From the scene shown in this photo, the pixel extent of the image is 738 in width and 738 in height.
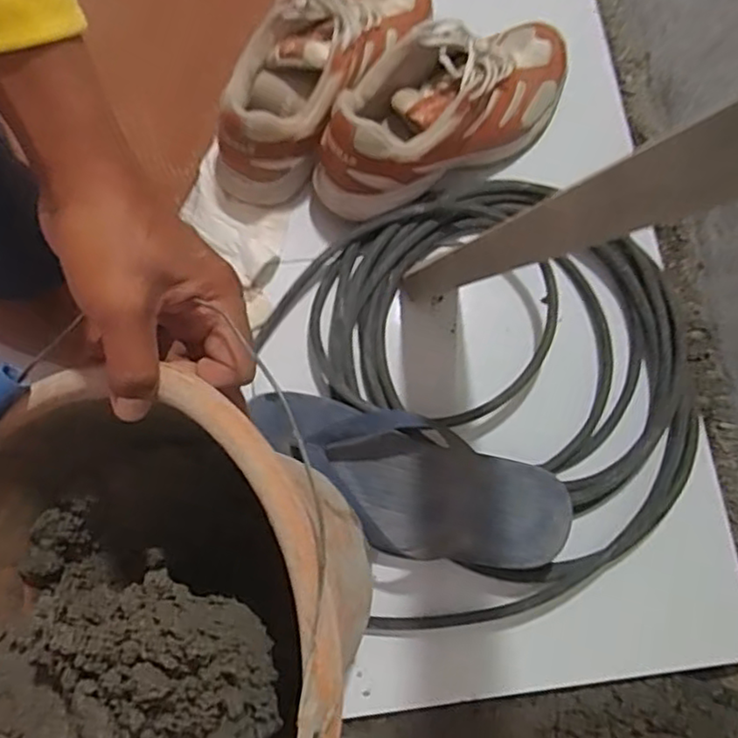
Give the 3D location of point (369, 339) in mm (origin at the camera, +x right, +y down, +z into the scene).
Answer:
(0, -27, 612)

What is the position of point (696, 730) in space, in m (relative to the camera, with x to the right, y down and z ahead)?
(0.266, 0.293, 0.544)

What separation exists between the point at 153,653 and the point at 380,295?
391 mm

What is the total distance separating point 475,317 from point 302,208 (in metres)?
0.197

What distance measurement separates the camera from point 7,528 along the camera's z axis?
0.416m

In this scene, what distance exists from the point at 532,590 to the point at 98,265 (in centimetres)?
42.9

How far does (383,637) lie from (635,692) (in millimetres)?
213

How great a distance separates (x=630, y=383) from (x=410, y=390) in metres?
0.201

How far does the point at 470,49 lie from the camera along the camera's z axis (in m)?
0.576

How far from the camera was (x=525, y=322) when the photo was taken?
2.054 ft

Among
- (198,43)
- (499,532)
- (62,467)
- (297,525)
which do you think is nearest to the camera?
(297,525)

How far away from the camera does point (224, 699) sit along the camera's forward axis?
31.3 cm

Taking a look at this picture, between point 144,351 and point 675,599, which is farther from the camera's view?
point 675,599

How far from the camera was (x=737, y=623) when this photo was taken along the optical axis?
0.561 metres

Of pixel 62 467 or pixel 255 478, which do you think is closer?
pixel 255 478

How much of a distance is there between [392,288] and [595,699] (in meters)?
0.392

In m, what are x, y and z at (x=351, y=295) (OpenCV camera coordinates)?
(-0.016, -0.066, 0.608)

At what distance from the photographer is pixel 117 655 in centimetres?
30.9

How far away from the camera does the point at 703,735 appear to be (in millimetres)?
545

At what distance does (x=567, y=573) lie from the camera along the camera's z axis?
1.835ft

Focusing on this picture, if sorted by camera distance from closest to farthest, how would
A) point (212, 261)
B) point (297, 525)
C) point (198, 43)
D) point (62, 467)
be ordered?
point (297, 525), point (212, 261), point (62, 467), point (198, 43)

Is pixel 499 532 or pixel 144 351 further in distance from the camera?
pixel 499 532

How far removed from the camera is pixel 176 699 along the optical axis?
31.5cm
